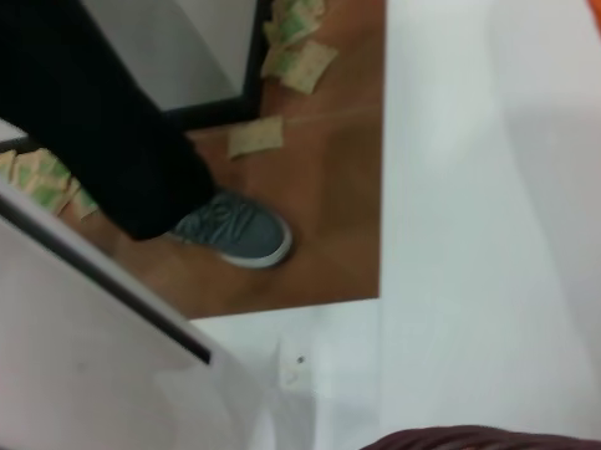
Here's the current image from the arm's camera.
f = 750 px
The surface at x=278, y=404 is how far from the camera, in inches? 31.9 inches
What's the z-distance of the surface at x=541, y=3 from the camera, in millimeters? 355 millimeters
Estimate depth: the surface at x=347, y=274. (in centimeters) 115.0 centimeters
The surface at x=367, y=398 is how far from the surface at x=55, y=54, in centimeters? 47.8 centimeters
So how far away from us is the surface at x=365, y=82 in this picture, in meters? 1.307 meters
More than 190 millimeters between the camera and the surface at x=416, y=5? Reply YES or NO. YES
